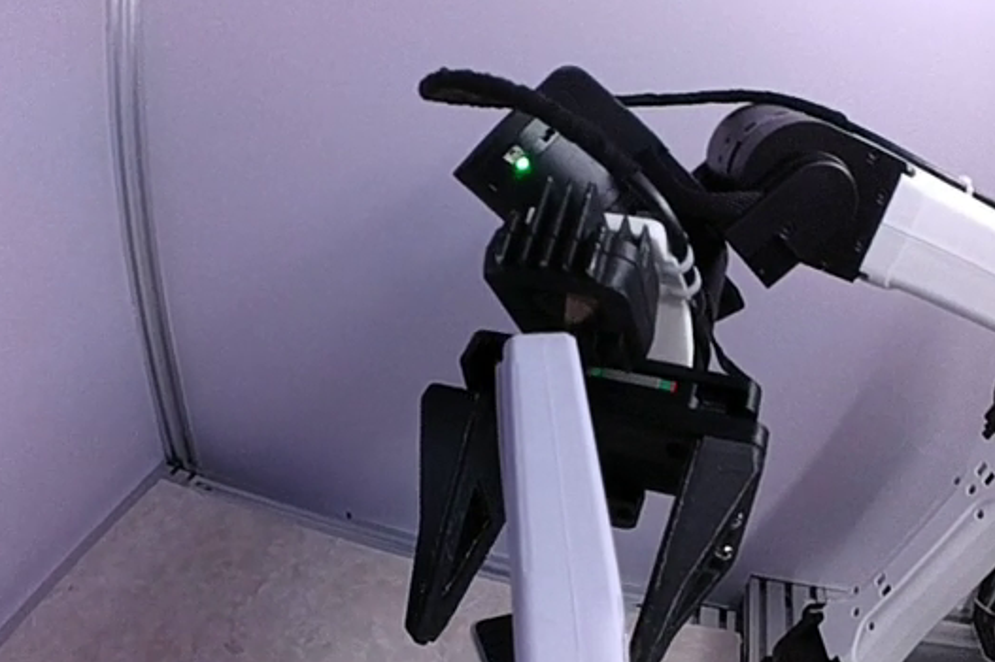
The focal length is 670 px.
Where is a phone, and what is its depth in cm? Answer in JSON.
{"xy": [565, 578], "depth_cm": 7.1}
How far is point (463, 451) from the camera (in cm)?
20.5
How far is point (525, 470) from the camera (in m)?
0.081
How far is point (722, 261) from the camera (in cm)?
28.0
